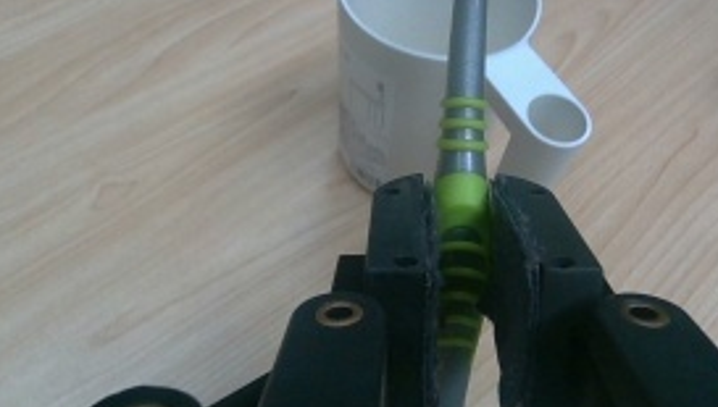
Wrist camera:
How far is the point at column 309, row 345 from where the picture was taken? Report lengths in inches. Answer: 2.7 in
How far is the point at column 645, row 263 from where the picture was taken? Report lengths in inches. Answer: 10.5 in
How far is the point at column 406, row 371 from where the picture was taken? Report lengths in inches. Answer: 3.1 in
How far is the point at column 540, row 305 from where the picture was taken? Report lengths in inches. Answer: 3.0 in
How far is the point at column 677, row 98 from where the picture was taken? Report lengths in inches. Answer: 12.9 in
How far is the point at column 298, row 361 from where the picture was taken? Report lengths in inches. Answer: 2.6 in
